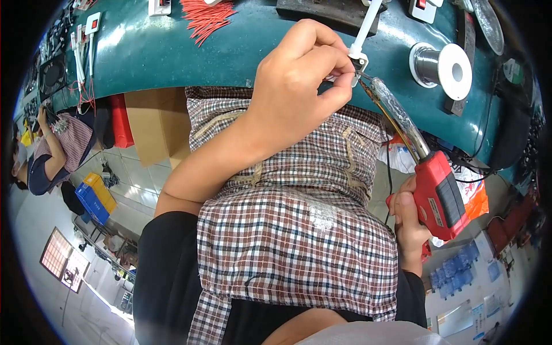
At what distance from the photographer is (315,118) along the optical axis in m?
0.15

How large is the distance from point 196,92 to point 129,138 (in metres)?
0.50

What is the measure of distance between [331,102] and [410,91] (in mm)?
142

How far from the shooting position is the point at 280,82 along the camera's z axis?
0.374 feet

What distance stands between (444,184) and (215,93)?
361 millimetres

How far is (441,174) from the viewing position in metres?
0.10

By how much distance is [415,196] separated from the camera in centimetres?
14.4

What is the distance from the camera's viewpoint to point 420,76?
0.15 meters

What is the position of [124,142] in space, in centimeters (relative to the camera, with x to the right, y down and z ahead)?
(-70.7, -12.8, 56.1)

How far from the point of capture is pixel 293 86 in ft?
0.36

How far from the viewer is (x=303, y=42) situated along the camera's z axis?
109 mm

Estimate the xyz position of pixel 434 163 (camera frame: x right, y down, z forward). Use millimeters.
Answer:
(126, -6, 103)

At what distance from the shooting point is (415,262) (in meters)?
0.20

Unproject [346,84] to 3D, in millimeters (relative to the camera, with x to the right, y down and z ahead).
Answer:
(62, -81, 144)

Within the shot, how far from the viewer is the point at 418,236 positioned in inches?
5.91

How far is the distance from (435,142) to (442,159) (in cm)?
37.1
